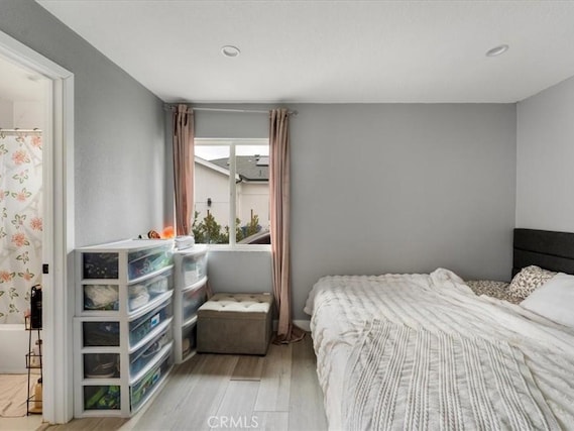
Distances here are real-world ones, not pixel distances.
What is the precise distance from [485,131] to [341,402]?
3141mm

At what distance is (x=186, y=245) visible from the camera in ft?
8.66

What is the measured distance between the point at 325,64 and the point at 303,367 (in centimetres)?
255

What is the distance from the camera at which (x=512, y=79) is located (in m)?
2.32

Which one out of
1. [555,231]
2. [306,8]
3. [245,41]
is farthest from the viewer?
[555,231]

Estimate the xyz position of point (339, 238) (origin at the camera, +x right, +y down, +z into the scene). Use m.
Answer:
(0.60, 0.26, 3.00)

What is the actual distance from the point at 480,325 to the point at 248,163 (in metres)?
2.62

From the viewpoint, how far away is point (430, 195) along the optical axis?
2930 millimetres

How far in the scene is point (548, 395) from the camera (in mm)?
1007

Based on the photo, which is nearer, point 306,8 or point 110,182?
point 306,8

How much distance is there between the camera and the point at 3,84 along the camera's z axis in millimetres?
2272

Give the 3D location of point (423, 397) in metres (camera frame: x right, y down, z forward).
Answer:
(0.53, 0.70, 1.01)

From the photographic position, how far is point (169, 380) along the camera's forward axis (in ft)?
7.29

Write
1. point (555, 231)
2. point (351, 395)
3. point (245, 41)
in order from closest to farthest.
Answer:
1. point (351, 395)
2. point (245, 41)
3. point (555, 231)

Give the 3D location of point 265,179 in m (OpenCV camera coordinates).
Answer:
(-0.24, -0.42, 3.15)

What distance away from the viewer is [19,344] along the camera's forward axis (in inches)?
91.7

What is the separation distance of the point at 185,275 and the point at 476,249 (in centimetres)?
308

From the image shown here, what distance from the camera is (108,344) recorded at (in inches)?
72.4

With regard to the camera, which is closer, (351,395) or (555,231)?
(351,395)

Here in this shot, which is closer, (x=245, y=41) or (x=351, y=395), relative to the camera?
(x=351, y=395)

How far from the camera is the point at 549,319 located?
1.69 m

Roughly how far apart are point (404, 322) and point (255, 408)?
3.82ft

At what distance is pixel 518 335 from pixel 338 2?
2149mm
